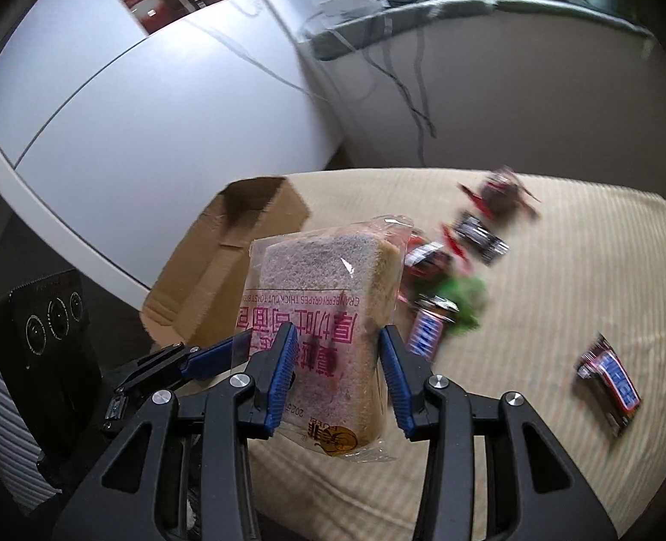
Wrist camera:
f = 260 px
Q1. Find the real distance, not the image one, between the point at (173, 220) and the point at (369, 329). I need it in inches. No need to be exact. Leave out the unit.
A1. 16

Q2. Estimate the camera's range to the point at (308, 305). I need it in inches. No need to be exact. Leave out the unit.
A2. 5

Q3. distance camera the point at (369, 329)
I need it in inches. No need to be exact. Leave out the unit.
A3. 4

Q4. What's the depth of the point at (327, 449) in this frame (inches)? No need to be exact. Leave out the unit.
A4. 4

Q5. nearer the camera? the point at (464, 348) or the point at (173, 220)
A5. point at (464, 348)

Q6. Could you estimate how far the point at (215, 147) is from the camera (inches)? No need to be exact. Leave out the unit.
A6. 16

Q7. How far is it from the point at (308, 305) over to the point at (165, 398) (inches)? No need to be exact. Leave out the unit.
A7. 3

